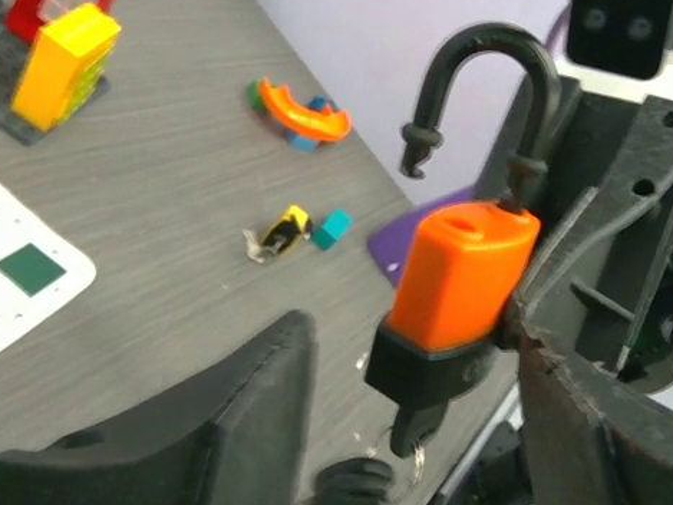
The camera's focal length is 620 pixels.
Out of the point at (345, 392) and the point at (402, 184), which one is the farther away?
point at (402, 184)
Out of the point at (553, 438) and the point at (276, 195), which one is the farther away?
point at (276, 195)
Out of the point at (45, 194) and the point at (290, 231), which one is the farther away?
point at (290, 231)
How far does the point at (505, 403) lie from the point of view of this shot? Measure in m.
0.781
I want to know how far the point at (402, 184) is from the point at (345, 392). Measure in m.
0.387
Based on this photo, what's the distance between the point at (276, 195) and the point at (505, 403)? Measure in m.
0.391
